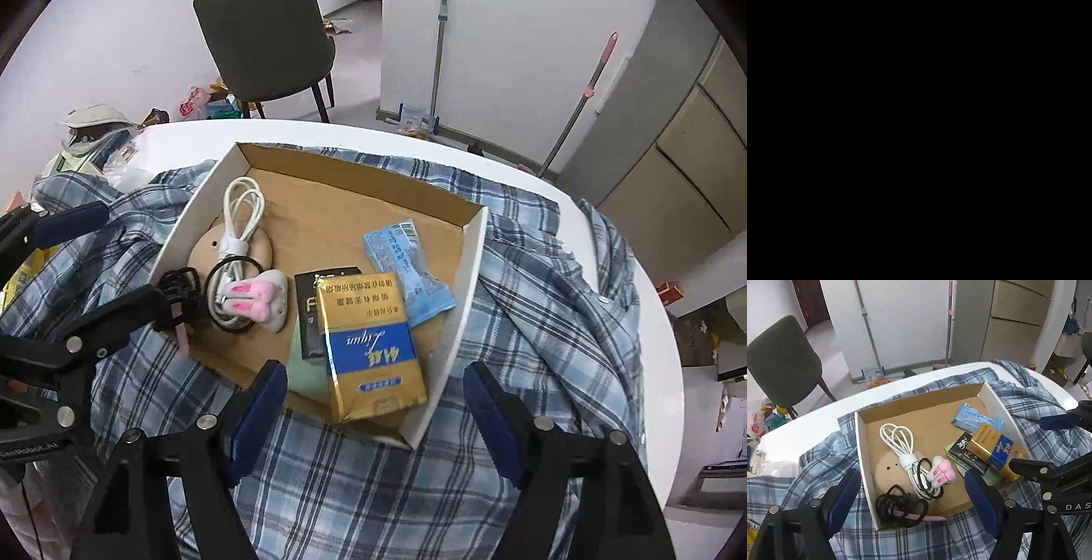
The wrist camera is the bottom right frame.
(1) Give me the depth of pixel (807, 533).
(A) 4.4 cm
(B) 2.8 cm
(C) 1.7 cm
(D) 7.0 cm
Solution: A
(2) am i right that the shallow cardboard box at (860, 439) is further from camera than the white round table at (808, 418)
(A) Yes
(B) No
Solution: B
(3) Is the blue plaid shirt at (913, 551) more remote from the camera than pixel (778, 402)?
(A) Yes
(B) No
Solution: B
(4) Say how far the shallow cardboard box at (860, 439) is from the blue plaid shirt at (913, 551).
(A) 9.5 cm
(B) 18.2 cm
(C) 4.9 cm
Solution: B
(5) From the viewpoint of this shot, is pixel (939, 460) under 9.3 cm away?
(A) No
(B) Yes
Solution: A
